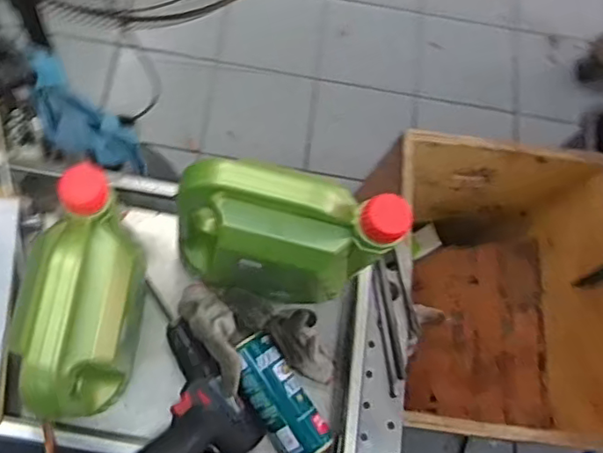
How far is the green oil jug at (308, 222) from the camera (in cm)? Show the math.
Edges: (180, 179), (409, 232)
Actual size: about 26.4 cm
Apparent size = sqrt((409 - 180)^2 + (232 - 179)^2) = 235 px
Focal length: about 590 px
Depth = focal length * actual size / apparent size = 590 * 26.4 / 235 = 66.3 cm
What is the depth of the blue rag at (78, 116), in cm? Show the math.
Edges: (27, 56), (146, 169)
Actual size: about 16.5 cm
Apparent size = sqrt((146 - 27)^2 + (169 - 56)^2) = 164 px
Depth = focal length * actual size / apparent size = 590 * 16.5 / 164 = 59.4 cm
